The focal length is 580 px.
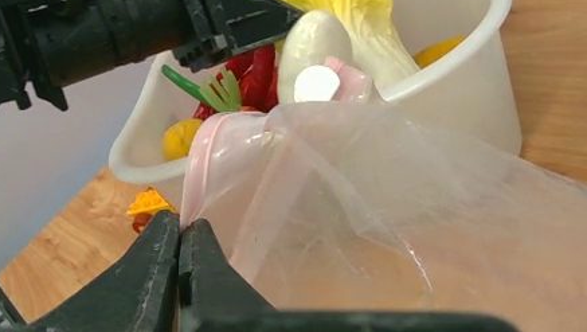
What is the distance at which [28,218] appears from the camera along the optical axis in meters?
0.82

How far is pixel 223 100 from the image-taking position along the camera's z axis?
562 mm

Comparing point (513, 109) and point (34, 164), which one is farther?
point (34, 164)

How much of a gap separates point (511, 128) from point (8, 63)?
14.33 inches

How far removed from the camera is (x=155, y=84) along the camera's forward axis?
0.60 meters

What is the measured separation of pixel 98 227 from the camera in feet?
2.35

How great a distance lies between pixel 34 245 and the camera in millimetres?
767

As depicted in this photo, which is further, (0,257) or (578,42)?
(0,257)

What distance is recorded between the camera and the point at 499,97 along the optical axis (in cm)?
42.1

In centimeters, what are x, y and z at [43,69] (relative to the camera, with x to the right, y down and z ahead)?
(-16.8, -6.5, 36.7)

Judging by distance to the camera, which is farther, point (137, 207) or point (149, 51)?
point (137, 207)

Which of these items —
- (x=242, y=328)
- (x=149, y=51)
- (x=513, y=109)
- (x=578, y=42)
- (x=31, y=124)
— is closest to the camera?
(x=242, y=328)

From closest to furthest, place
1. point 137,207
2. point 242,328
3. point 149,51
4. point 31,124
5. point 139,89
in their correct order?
1. point 242,328
2. point 149,51
3. point 137,207
4. point 31,124
5. point 139,89

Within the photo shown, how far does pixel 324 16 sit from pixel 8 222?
2.024 feet

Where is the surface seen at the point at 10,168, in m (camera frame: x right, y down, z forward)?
(-0.412, 0.004, 0.788)

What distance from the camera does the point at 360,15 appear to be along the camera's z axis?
454mm

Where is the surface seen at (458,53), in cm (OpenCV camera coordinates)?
(9.9, -6.9, 36.9)

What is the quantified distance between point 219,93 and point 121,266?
0.47 m

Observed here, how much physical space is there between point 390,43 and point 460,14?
4.28 inches

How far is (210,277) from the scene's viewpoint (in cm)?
9.8

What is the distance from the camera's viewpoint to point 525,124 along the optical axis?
51.6 centimetres

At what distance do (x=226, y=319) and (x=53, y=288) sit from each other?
2.322 feet

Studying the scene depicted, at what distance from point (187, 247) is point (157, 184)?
1.097ft
